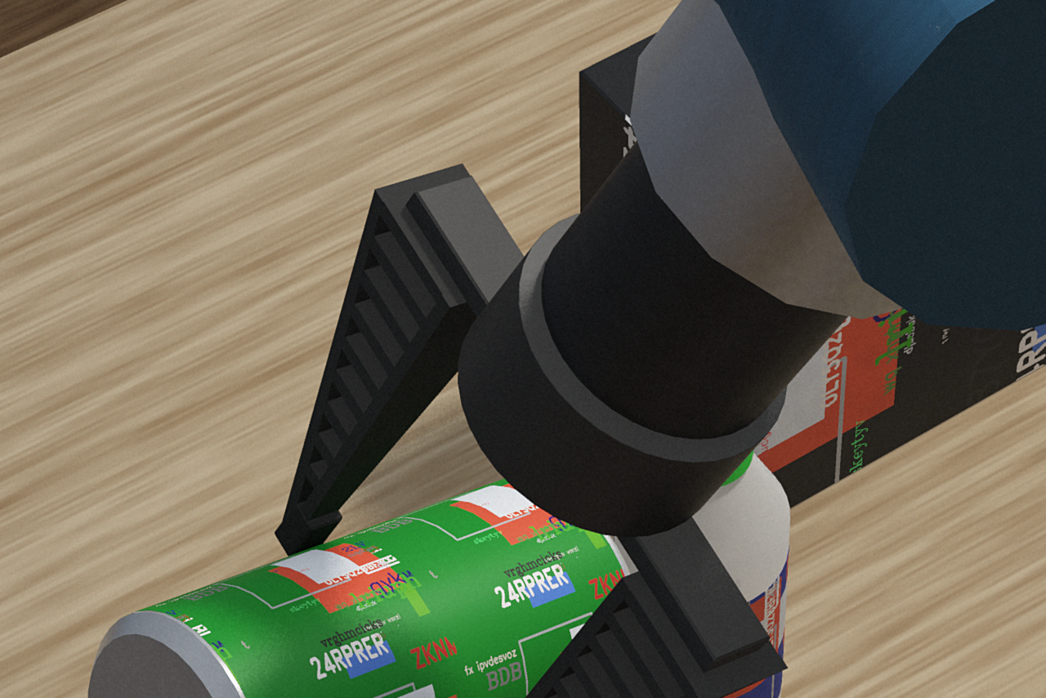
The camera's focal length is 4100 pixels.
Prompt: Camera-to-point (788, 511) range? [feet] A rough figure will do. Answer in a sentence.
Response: In camera coordinates, point (788, 511) has a depth of 4 feet.

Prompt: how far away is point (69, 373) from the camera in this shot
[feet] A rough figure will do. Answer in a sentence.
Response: Point (69, 373) is at a depth of 5 feet.

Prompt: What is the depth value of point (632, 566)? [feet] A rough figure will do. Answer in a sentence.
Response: The distance from the camera to point (632, 566) comes out to 4 feet.

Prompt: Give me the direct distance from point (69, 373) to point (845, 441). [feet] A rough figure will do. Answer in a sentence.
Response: The distance separating point (69, 373) and point (845, 441) is roughly 1 foot.

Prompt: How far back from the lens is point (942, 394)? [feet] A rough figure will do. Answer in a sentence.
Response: Seen from the camera, point (942, 394) lies at a depth of 5 feet.

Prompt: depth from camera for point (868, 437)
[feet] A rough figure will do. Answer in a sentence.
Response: The camera is separated from point (868, 437) by 5 feet.

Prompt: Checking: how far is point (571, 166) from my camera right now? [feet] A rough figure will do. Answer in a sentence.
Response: From the lens, point (571, 166) is about 5 feet away.

